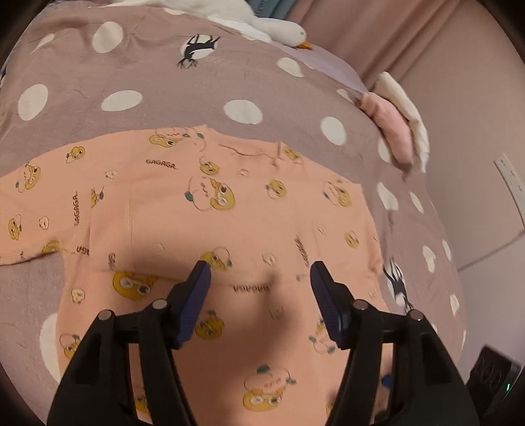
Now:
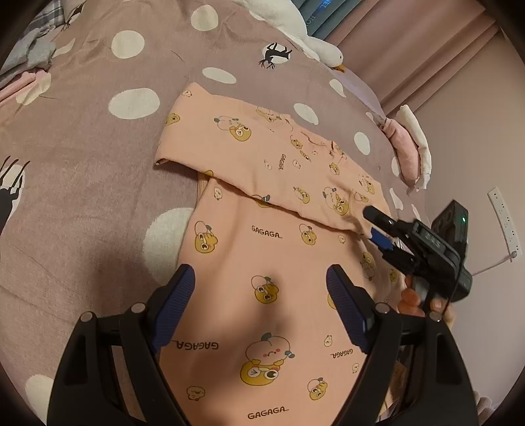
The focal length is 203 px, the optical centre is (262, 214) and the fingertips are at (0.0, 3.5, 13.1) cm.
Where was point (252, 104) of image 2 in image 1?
[148, 129]
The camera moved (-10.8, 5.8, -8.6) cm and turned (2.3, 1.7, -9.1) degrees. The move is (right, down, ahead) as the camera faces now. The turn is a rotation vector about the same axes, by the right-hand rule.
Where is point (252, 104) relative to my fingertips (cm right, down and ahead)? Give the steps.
Match in image 1: (148, 129)
Lens distortion: too large to triangulate
Depth ≈ 28.4 cm
Right of the camera ≈ -1.6 cm
Down from the camera ≈ -17.2 cm
From the fingertips = (right, down, depth) - fingertips = (-1.6, -17.2, 28.4) - (0.0, 3.5, 13.1) = (-1.6, -20.7, 15.3) cm
Is that point where the fingertips would close? no
